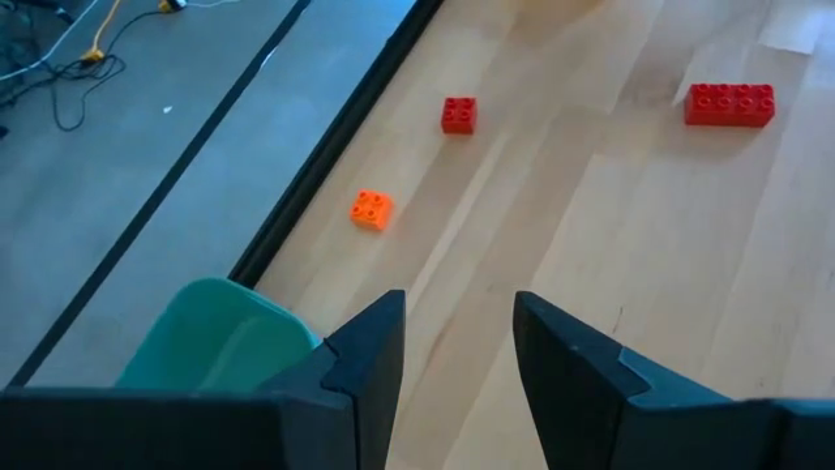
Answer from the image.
Seen from the wrist camera, the small orange block at pixel <372, 204> is offset from the fingertips by 6 centimeters to the left.
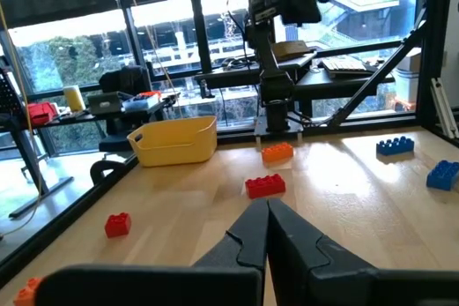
Seen from the wrist camera, the small red block at pixel <117, 226> is offset from the fingertips by 20 centimeters to the left.
